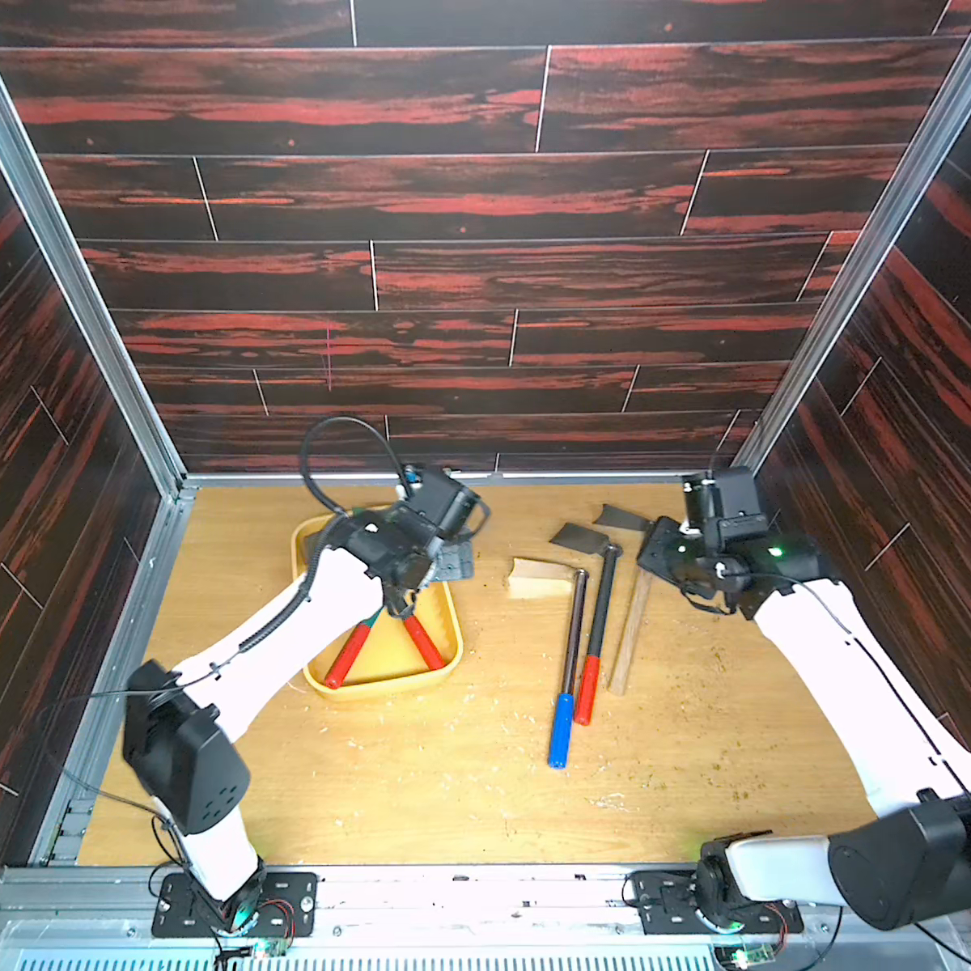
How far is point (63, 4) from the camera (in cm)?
67.9
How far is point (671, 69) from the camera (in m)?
0.71
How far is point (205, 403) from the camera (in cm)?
110.4
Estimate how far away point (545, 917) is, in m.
0.74
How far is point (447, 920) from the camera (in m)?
0.74
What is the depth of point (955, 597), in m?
0.75
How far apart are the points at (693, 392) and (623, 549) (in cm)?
31.4
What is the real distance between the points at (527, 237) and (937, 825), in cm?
80.8
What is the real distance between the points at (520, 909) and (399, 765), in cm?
24.1
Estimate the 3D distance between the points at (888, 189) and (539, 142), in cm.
50.2
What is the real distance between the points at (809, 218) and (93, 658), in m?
1.30
